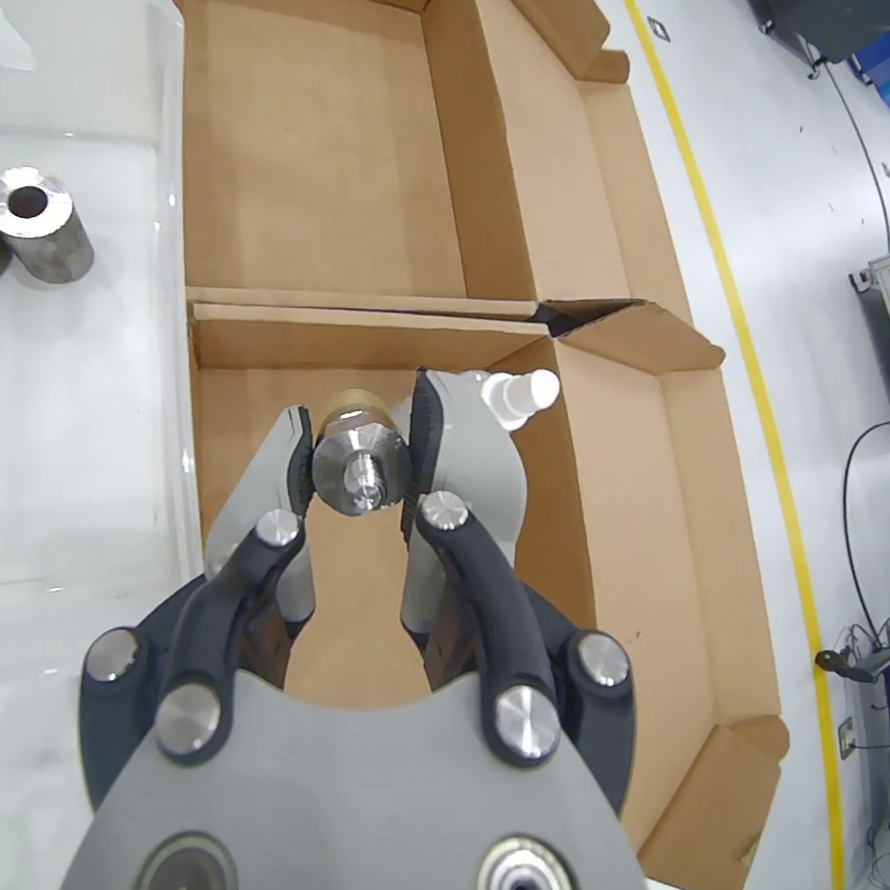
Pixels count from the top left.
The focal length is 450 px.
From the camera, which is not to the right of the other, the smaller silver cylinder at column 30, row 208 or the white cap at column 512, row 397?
the smaller silver cylinder

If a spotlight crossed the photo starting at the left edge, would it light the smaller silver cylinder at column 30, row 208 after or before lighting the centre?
before

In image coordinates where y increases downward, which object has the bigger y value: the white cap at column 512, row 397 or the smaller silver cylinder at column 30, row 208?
the white cap

